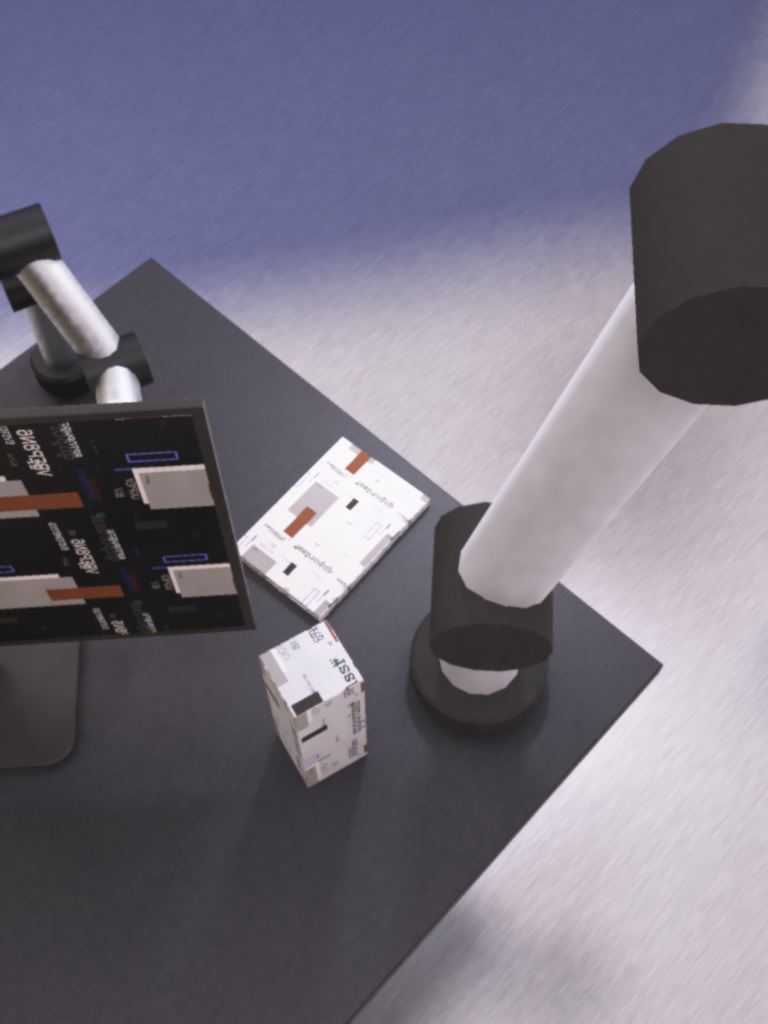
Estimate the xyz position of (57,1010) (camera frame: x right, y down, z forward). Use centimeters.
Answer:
(-29.9, 45.7, 108.5)

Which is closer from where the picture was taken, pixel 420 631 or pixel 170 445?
pixel 170 445

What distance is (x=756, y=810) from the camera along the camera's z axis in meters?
2.027

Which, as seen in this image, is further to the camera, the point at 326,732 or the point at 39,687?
the point at 39,687

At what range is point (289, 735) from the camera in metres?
1.111

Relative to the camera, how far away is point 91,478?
871mm

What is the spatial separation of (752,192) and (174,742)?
0.812 metres

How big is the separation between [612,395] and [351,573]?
1.905ft

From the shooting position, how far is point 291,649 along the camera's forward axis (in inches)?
40.69

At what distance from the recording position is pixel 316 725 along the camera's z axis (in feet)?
3.437

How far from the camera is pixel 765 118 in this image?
2834mm

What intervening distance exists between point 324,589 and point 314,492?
0.399ft

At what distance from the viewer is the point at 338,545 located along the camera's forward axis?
51.29 inches

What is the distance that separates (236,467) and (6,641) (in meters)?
0.358

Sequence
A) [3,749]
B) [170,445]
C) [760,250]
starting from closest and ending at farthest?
[760,250]
[170,445]
[3,749]

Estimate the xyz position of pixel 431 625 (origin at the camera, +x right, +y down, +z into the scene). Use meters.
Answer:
(0.042, 0.101, 1.050)

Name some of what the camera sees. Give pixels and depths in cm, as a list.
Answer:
- book (331, 528): 131.3 cm

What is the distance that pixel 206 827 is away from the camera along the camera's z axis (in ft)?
3.826
